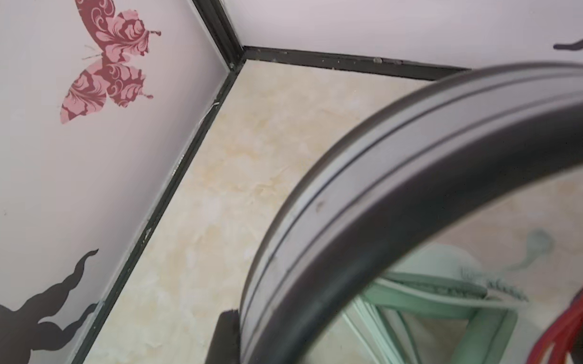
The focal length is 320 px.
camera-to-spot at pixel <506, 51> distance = 42.6 cm
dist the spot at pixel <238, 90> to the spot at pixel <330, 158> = 47.9 cm
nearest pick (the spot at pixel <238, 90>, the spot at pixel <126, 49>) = The spot at pixel <126, 49>
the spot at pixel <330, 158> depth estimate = 7.6 cm
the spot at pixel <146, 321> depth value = 40.4 cm
